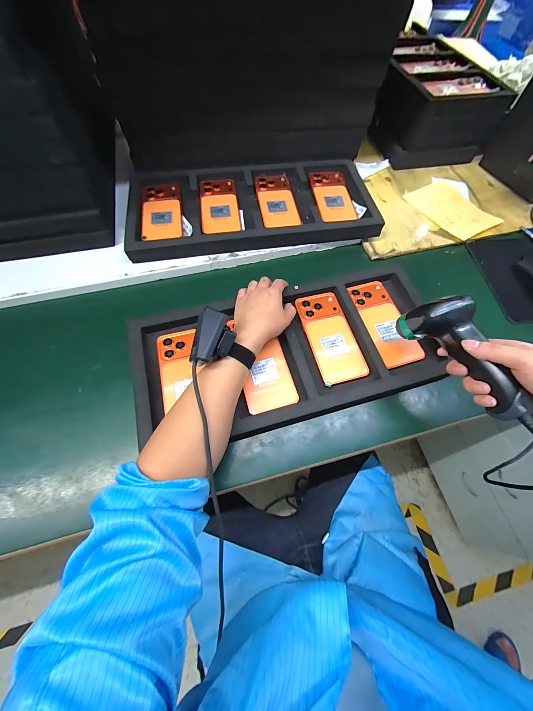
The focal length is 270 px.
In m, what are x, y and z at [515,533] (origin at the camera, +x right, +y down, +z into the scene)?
(0.692, 0.494, 0.737)

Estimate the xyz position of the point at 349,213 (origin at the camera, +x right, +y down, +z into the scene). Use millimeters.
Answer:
(169, -290, 542)

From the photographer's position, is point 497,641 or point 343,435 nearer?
point 343,435

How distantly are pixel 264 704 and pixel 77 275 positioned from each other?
938 millimetres

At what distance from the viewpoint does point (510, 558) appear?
96.1 centimetres

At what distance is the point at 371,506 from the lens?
0.520m

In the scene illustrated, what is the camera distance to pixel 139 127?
0.508 m

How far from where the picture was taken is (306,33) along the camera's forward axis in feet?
1.811

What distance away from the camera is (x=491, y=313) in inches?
19.79

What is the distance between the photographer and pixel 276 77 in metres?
0.585

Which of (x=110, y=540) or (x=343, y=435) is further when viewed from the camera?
(x=343, y=435)

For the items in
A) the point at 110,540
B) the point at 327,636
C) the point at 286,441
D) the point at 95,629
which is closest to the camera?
the point at 95,629

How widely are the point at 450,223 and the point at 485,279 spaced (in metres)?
0.150

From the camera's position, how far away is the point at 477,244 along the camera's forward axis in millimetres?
566

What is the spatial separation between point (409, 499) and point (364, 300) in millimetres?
958

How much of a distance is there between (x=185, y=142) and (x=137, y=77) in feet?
0.385

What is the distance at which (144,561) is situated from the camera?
0.229 meters

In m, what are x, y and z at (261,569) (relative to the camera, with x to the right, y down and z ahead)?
(-0.009, 0.367, 0.454)

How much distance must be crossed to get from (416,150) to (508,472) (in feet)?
2.857

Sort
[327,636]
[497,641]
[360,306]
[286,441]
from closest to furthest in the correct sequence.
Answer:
[327,636]
[286,441]
[360,306]
[497,641]

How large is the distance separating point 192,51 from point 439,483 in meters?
1.412

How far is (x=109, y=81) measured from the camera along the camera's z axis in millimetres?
443

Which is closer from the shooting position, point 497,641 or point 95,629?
point 95,629
